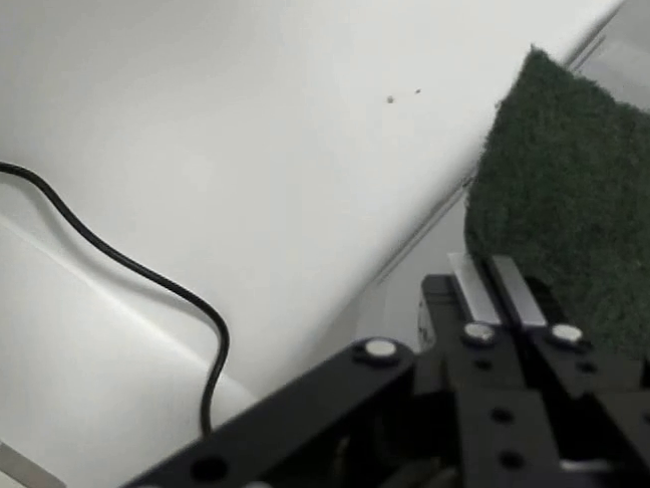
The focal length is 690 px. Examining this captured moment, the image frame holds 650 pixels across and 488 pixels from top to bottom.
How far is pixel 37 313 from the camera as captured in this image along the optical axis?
475 millimetres

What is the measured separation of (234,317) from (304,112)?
0.556 ft

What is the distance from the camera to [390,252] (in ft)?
1.620

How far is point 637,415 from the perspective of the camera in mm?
99

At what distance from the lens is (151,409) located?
0.483 meters

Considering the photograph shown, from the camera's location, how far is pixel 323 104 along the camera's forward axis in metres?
0.456

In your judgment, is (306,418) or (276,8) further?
(276,8)

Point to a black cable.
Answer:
(92, 240)

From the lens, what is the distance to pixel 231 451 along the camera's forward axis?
0.310 ft

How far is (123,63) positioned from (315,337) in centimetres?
24.1

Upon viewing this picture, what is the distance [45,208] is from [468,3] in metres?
0.330

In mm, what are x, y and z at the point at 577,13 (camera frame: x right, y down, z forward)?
(154, -140, 418)

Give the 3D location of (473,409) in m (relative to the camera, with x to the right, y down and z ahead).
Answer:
(0.021, 0.024, 0.098)

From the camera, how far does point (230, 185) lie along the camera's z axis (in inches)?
19.08

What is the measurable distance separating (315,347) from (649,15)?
319 millimetres

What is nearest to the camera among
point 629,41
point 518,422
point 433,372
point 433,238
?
point 518,422

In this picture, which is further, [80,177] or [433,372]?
[80,177]

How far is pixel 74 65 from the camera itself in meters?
0.462
